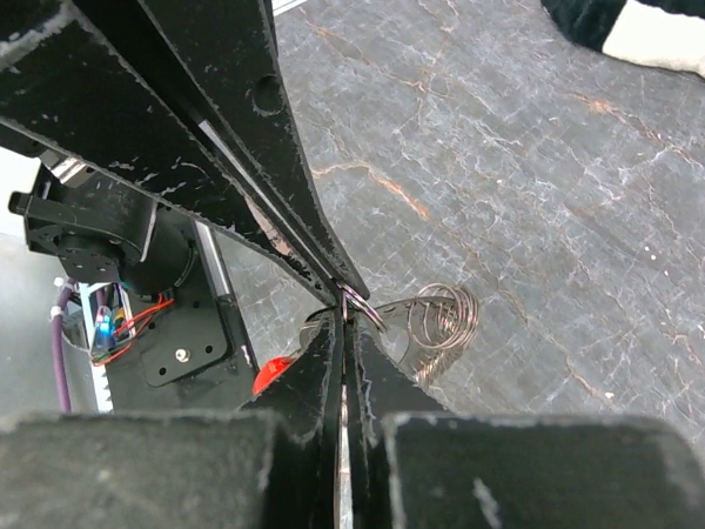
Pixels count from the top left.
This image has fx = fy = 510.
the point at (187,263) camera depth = 40.7 centimetres
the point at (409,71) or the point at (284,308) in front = the point at (284,308)
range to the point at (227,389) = 37.9 centimetres
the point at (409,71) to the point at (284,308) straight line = 24.4 centimetres
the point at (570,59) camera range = 43.0 centimetres
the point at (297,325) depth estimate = 38.9 centimetres
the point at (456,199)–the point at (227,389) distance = 22.9 centimetres
